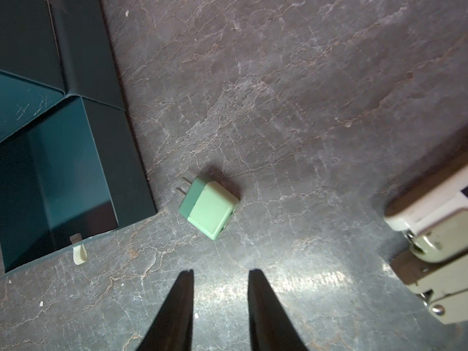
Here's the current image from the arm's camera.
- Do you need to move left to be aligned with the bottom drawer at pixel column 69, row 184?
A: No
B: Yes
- B
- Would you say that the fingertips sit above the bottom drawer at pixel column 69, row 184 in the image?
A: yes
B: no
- B
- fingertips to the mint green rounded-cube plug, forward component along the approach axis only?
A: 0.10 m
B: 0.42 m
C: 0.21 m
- A
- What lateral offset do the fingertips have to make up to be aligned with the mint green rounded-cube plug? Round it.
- Left by 0.01 m
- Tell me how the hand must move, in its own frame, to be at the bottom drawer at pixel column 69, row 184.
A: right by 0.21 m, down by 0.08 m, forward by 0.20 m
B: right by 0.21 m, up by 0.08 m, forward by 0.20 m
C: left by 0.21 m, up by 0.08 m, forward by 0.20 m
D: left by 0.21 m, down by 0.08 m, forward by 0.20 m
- D
